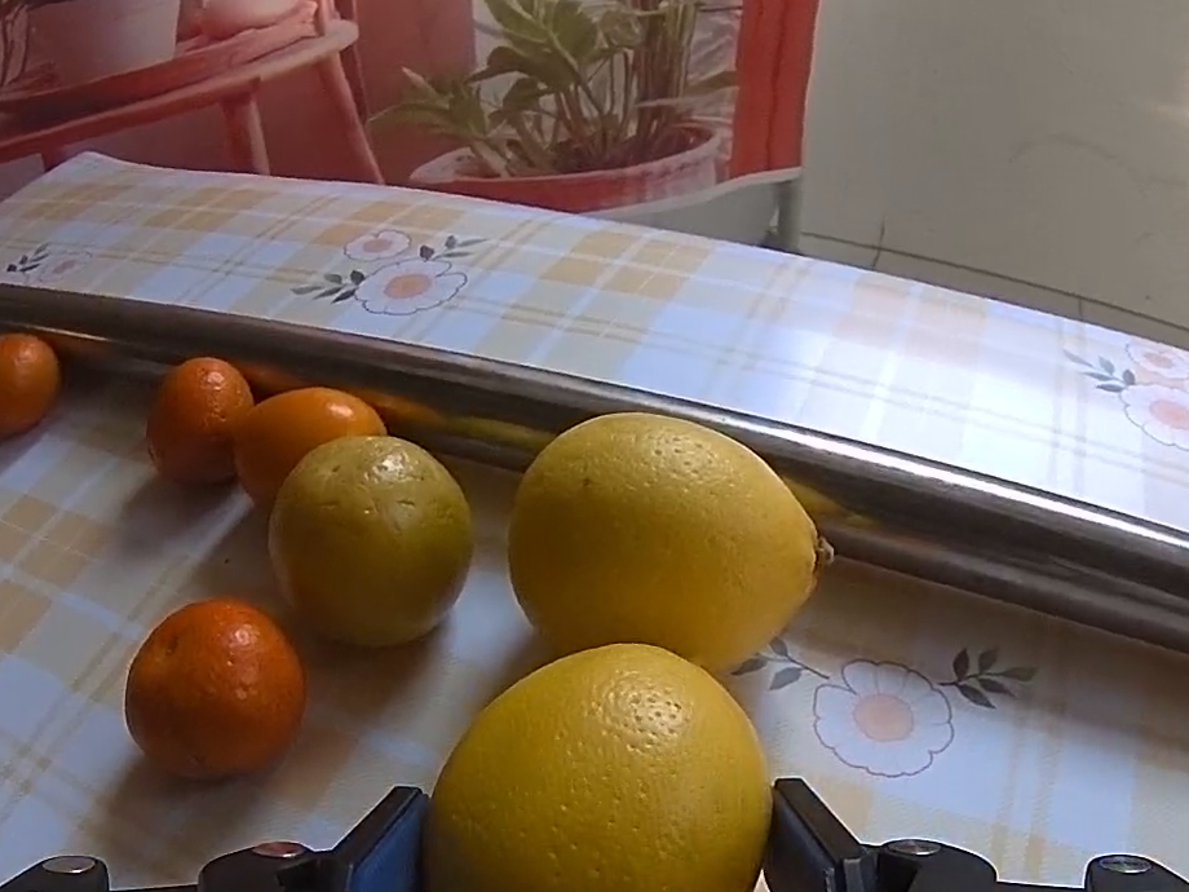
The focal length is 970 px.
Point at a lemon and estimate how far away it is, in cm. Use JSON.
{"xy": [663, 542], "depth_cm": 18.0}
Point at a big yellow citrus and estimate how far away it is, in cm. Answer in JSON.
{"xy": [599, 826], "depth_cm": 11.7}
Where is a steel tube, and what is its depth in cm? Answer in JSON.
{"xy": [902, 490], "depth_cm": 21.3}
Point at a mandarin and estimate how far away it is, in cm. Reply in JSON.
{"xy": [213, 687], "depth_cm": 18.0}
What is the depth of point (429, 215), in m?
0.384
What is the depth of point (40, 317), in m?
0.297
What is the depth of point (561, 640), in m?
0.198
